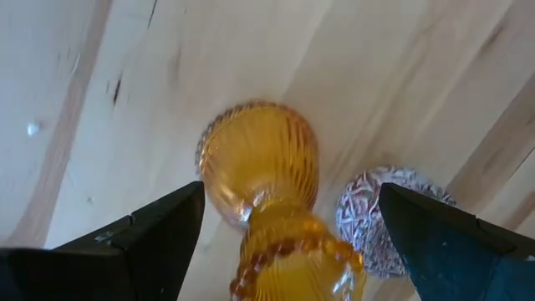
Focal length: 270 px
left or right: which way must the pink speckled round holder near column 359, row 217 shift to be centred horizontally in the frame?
left

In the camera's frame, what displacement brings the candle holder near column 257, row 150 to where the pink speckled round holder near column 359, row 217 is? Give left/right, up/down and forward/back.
right by 5.3 cm / down by 3.5 cm / forward by 1.7 cm

